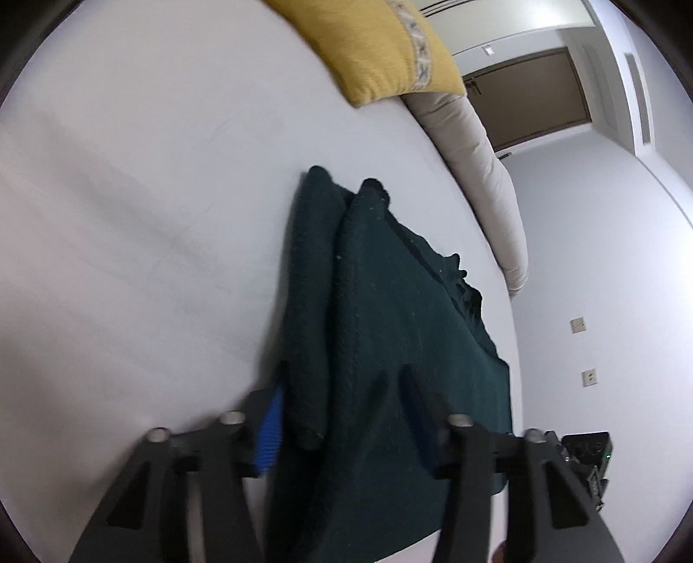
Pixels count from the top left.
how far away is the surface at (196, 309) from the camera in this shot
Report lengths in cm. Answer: It's 8.8 cm away.
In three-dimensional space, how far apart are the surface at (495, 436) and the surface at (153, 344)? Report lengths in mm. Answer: Around 118 mm, point to point.
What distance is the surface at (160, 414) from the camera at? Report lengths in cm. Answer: Close to 6.7 cm.
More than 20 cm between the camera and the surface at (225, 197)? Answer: No.
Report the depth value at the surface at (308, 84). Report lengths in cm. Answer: 19.8 cm or so.
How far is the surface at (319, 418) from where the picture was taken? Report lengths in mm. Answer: Roughly 99 mm.
